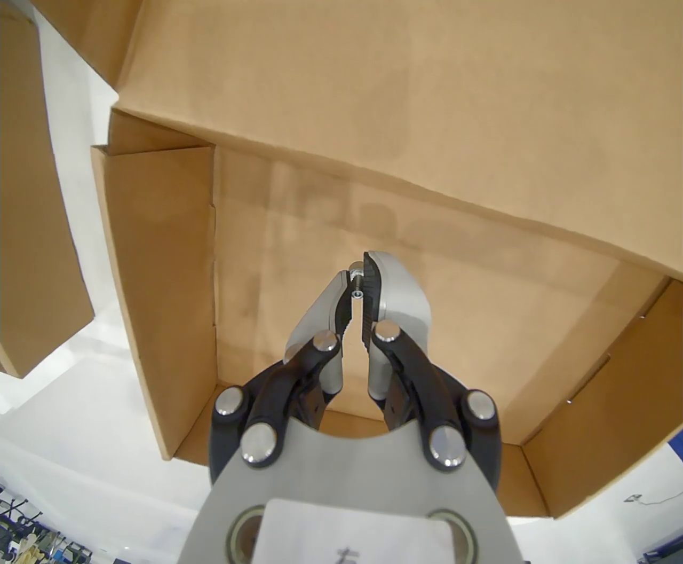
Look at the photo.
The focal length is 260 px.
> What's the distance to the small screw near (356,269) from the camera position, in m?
0.129 m.
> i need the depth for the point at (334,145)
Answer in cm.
7.5 cm.
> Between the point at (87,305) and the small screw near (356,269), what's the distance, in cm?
22.4 cm.
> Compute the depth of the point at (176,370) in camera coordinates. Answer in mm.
143 mm.
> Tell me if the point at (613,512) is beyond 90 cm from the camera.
No.
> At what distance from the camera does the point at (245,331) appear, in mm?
189 mm.
